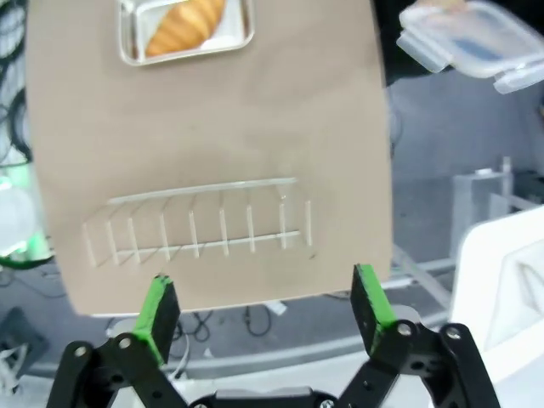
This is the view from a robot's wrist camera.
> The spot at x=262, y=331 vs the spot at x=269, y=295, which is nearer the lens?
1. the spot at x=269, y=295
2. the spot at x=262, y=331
1. the spot at x=269, y=295
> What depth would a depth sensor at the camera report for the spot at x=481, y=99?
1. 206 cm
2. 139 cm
2. 139 cm
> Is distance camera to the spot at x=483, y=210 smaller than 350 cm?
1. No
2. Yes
2. Yes
